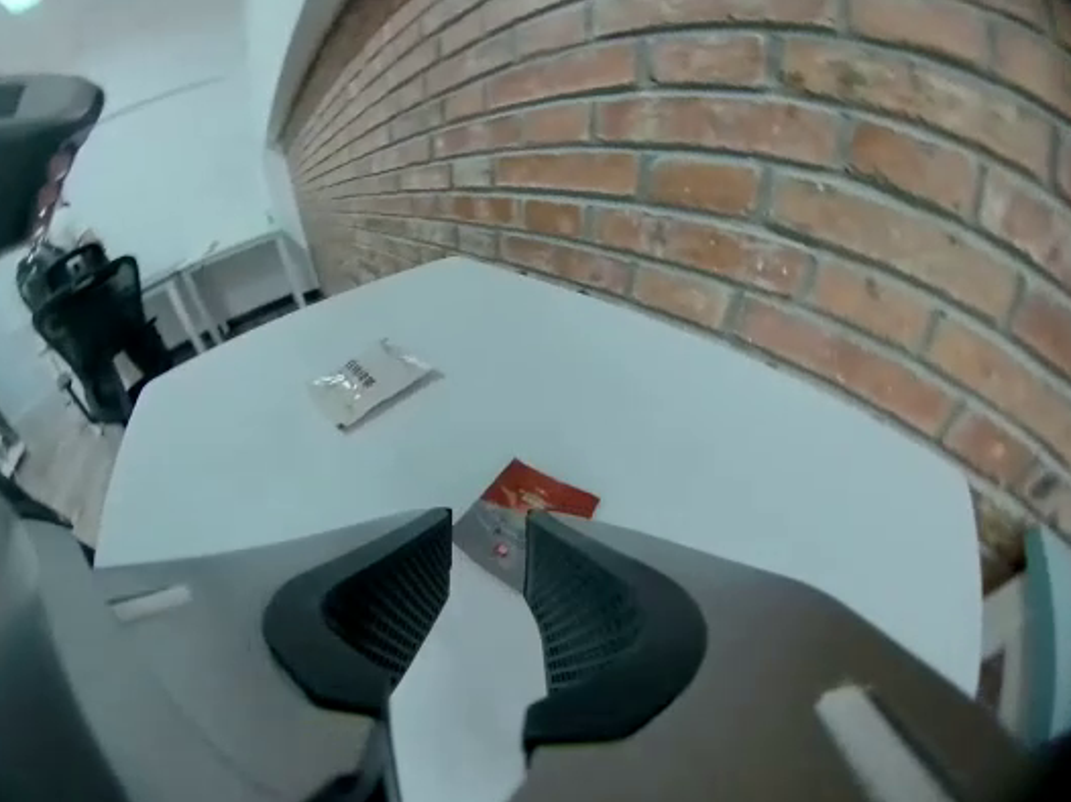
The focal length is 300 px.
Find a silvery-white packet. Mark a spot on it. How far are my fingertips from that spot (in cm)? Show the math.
Where the fingertips would meet: pixel (474, 513), depth ~ 10.7 cm
Silvery-white packet: pixel (371, 381), depth ~ 26.2 cm
Ahead = object depth - fingertip depth = 26.2 - 10.7 = 15.5 cm
Right of the fingertips ~ -10.2 cm
Down from the fingertips ~ -4.3 cm
Straight-line distance = sqrt(ahead**2 + right**2 + down**2) = sqrt(15.5**2 + (-10.2)**2 + (-4.3)**2) = 19.0 cm
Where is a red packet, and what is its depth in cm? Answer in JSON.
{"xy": [538, 493], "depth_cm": 17.4}
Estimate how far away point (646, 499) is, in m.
0.162
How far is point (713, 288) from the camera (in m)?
0.261
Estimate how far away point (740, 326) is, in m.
0.254
